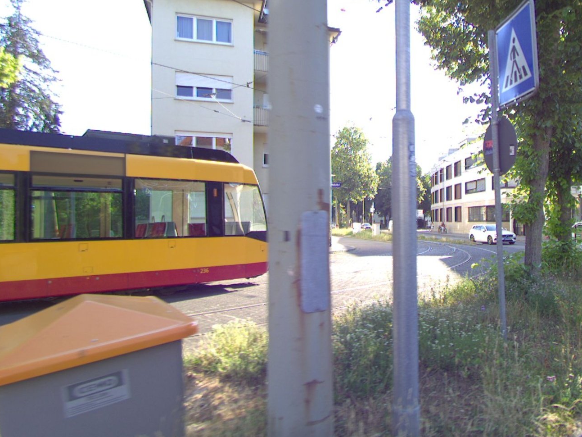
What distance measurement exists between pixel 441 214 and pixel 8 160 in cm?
6644

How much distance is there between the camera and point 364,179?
69.3m

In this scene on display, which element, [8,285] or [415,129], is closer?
[415,129]

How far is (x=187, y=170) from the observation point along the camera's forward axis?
1032 centimetres

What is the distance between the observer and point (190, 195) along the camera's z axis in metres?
12.8

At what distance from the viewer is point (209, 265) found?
10548 millimetres

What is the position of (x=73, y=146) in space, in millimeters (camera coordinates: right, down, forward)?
(-4278, -1381, 9358)

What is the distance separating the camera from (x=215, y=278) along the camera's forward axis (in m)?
10.6

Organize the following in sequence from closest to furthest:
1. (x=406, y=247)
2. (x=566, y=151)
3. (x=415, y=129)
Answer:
(x=415, y=129) → (x=566, y=151) → (x=406, y=247)

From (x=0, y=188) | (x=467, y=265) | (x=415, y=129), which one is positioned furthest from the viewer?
(x=467, y=265)

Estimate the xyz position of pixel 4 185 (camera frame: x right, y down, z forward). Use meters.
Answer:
(-5.07, -0.57, 8.54)

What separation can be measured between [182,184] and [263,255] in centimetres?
301

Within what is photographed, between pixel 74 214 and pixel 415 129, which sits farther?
pixel 74 214

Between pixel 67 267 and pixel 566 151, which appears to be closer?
pixel 67 267

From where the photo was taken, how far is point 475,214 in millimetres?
53452

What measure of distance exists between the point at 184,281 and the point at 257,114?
1667 cm

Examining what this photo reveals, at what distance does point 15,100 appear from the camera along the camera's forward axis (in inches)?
1652

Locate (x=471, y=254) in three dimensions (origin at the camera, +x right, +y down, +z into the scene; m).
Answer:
(8.58, 1.66, 20.42)

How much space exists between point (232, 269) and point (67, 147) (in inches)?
166

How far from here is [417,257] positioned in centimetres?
1904

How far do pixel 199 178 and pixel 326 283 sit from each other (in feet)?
13.4

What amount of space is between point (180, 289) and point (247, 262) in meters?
1.69

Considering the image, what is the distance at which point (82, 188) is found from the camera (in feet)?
30.4
